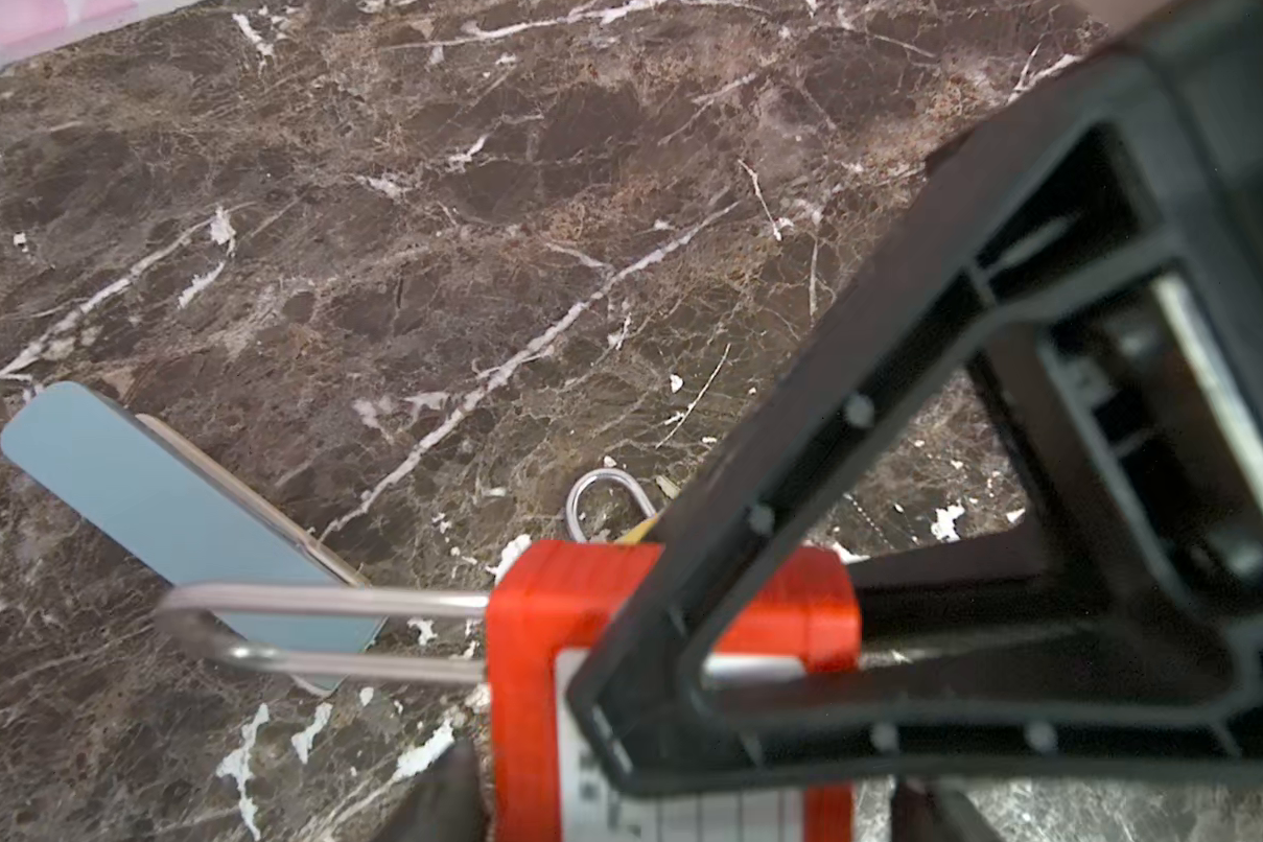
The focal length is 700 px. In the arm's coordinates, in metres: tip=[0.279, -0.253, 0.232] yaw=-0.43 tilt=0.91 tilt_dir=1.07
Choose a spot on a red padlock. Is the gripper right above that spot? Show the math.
Red padlock: at (536, 635)
Where the gripper would land: (674, 786)
Error right in the image ≈ -0.018 m
Error up in the image ≈ 0.016 m
Image right, in the arm's axes = (cos(yaw), sin(yaw)) = (cos(-0.43), sin(-0.43)) = (0.909, -0.417)
Image up, in the arm's axes = (-sin(yaw), cos(yaw)) = (0.417, 0.909)
Move = error right × image right + error up × image up = -0.018 × (0.909, -0.417) + 0.016 × (0.417, 0.909) = (-0.010, 0.022) m
Goal = tip + move = (0.279, -0.253) + (-0.010, 0.022) = (0.269, -0.231) m
Distance to move = √((-0.010)² + 0.022²) = 0.024 m
Lined up (within 0.02 m)? 0.024 ≥ 0.02, so no
